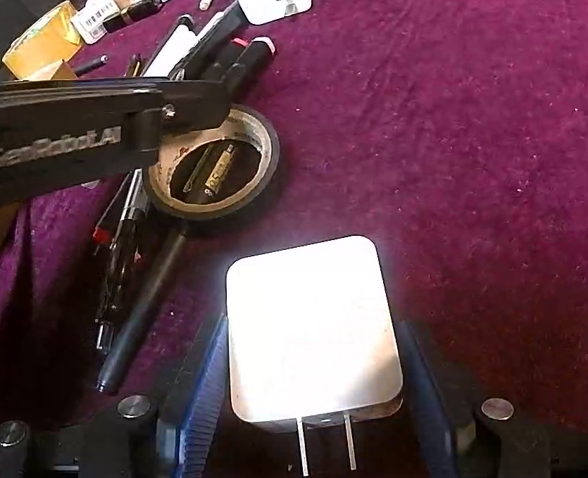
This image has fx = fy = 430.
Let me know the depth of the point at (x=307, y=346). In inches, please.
4.2 inches
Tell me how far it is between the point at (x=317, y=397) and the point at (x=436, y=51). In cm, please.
17.1 centimetres
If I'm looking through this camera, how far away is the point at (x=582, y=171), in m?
0.129 metres
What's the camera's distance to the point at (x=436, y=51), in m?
0.190 metres
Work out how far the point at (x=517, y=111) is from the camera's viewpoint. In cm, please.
15.4 centimetres
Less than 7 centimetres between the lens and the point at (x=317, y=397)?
no
